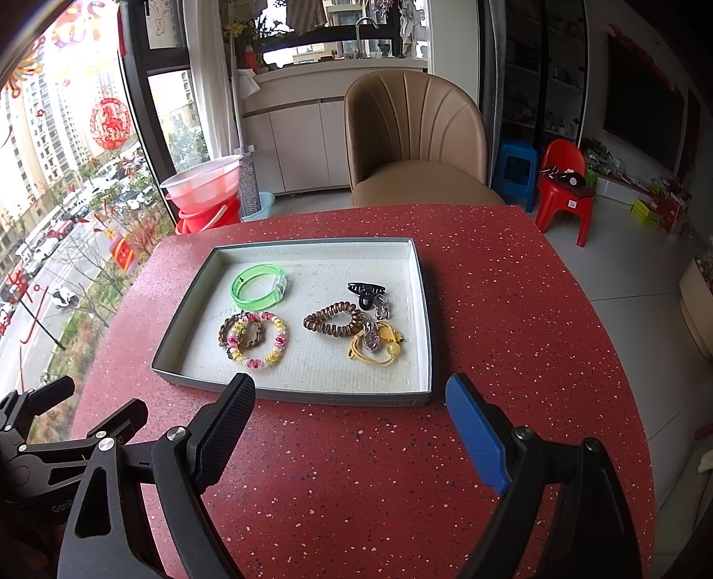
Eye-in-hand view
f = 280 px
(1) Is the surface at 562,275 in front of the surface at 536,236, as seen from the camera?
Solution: Yes.
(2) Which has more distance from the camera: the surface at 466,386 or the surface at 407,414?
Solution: surface at 407,414
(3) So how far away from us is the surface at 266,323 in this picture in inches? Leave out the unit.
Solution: 12.3
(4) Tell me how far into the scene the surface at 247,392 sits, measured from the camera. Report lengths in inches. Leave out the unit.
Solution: 3.9
